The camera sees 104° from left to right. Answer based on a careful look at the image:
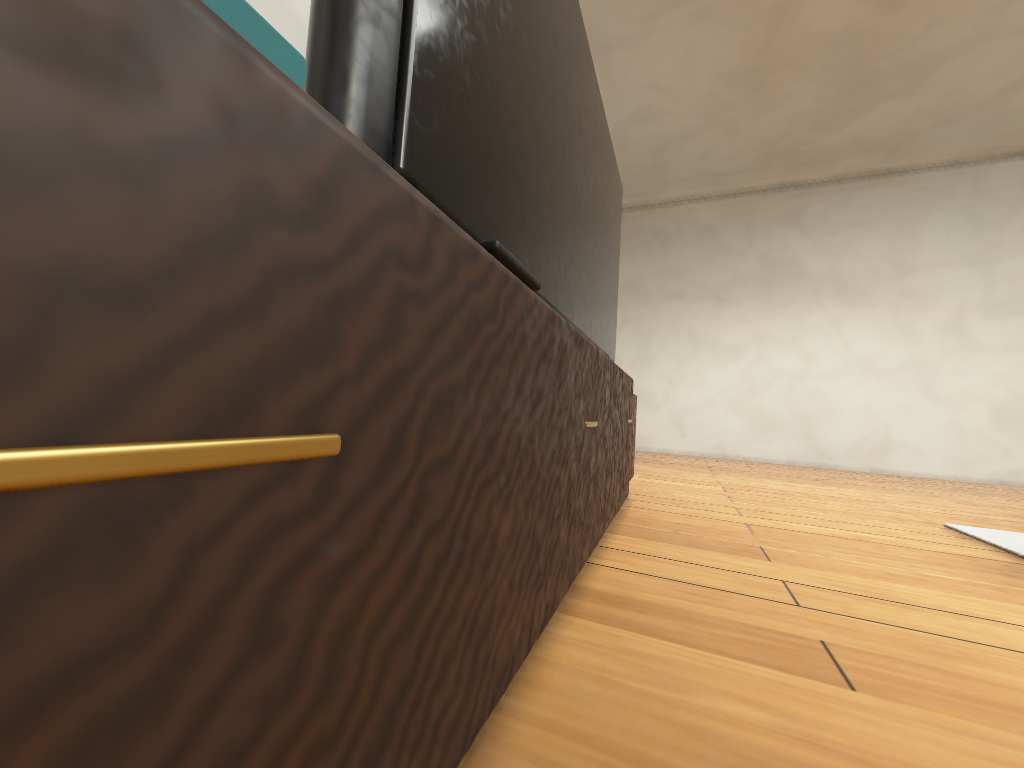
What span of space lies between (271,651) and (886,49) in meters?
3.949

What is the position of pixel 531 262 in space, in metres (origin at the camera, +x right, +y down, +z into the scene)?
(0.037, -0.232, 0.760)

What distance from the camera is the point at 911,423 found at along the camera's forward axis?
3.405 meters

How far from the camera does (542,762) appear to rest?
42.6 cm

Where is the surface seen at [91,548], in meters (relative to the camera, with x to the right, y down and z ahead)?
(-0.149, 0.058, 0.141)

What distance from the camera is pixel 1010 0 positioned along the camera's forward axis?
2121 millimetres

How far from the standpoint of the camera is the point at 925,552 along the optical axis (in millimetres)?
1255

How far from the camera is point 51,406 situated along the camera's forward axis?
0.131 metres

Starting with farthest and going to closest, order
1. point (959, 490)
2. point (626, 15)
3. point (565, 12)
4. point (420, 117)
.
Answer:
1. point (959, 490)
2. point (626, 15)
3. point (565, 12)
4. point (420, 117)

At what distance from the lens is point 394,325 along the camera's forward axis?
28.7 cm

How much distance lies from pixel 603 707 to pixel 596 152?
1.393 metres

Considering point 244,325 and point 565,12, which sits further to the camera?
point 565,12

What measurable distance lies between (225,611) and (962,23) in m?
4.014

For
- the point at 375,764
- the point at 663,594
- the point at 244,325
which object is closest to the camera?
the point at 244,325

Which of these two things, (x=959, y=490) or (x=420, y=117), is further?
(x=959, y=490)

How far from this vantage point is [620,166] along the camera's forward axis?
3.746 meters

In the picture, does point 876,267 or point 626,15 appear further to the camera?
point 876,267

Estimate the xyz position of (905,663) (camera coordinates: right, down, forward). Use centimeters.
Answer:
(64.1, 45.5, 64.8)

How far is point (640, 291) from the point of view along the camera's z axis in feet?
14.287

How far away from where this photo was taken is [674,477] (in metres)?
2.503

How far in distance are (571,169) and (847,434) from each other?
396.6 centimetres

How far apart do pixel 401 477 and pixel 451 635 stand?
18.6cm

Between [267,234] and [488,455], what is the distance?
11.85 inches
